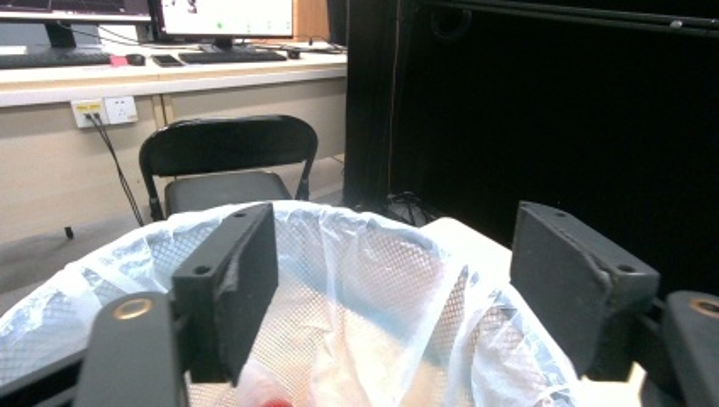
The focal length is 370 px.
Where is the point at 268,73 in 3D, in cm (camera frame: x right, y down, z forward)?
(-36.9, -52.7, 148.6)

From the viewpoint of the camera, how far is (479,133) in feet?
4.968

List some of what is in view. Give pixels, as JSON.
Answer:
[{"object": "small red scrap", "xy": [273, 404]}]

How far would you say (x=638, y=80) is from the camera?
3.521 ft

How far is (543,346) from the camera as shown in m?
0.162

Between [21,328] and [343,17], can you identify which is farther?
[343,17]

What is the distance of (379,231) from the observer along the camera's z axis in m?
0.235

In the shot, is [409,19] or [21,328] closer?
[21,328]

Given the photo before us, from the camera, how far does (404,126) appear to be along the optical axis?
1687mm

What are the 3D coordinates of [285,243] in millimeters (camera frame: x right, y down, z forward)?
(-49, 26, 245)

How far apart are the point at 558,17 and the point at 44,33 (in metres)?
1.835

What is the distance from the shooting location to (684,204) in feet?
3.547

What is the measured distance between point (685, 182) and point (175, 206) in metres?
1.511

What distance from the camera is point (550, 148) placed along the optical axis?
132.1 centimetres

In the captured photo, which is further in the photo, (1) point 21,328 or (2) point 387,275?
(2) point 387,275

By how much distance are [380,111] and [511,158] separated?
1.879 ft

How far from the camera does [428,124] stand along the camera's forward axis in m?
1.686

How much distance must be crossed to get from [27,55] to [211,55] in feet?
1.906
